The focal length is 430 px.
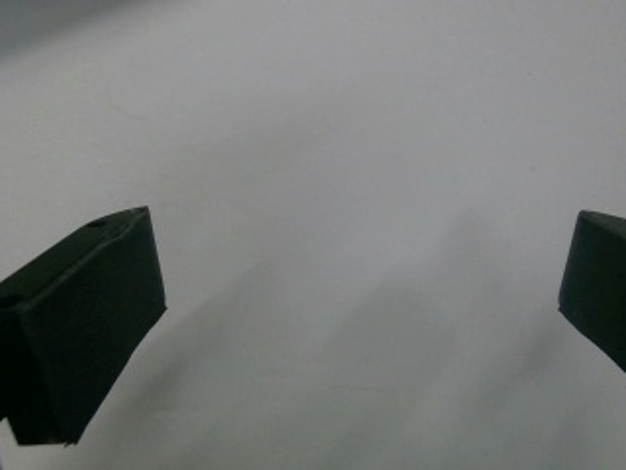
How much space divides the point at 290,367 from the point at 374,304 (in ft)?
0.095

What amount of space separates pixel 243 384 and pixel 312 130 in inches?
3.39

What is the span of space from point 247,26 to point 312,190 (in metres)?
0.082

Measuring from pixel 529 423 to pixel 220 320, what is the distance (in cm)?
8.6

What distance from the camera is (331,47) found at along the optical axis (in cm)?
16.7

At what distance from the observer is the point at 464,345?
0.115 m

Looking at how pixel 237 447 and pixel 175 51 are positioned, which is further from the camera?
pixel 175 51

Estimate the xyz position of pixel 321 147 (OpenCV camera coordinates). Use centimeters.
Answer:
(0.3, -3.0, 14.5)

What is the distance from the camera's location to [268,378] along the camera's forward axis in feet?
0.364

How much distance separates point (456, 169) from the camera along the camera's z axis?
0.467ft

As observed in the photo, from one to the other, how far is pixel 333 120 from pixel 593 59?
11.4 cm

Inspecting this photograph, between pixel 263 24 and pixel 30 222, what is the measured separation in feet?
0.367

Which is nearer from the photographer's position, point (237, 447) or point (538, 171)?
point (237, 447)

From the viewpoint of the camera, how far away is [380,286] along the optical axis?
0.403ft

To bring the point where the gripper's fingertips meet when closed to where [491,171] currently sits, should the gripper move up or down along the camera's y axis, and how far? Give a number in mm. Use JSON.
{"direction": "up", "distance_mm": 24}

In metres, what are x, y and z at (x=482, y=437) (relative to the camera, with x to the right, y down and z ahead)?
(0.043, 0.051, 0.105)

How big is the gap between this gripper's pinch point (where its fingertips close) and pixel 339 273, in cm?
1.8

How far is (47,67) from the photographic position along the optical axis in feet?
0.521

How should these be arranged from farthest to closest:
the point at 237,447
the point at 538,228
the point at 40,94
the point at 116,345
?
1. the point at 40,94
2. the point at 538,228
3. the point at 237,447
4. the point at 116,345

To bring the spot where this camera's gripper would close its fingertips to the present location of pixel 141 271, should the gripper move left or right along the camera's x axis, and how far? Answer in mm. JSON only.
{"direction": "left", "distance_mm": 48}

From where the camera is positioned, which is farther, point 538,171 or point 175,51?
point 175,51

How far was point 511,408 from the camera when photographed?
0.355 ft

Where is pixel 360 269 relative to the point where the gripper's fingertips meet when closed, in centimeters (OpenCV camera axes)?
(-0.1, 0.8, 1.4)

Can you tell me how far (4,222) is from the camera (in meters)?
0.130

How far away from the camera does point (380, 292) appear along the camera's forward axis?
0.400 ft

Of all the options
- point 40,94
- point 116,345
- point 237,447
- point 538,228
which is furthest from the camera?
point 40,94

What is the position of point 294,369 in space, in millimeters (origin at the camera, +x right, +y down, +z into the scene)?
(-5, 35, 112)
